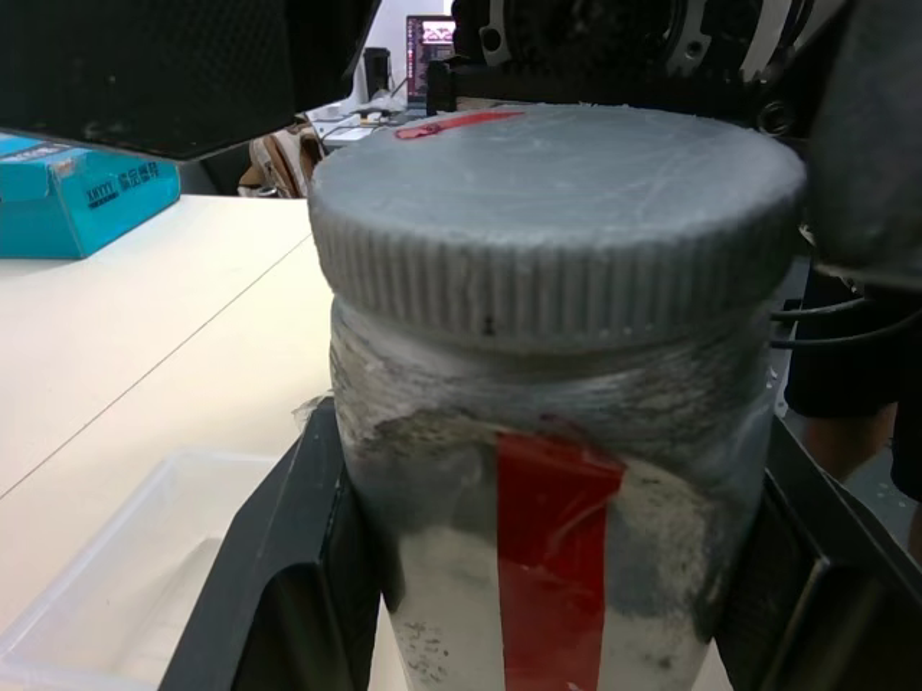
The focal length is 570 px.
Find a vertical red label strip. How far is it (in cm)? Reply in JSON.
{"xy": [539, 651], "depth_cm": 6.7}
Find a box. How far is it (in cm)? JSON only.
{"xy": [68, 200], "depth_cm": 55.6}
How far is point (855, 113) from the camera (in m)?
0.063
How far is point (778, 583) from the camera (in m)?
0.061
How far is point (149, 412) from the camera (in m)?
0.362
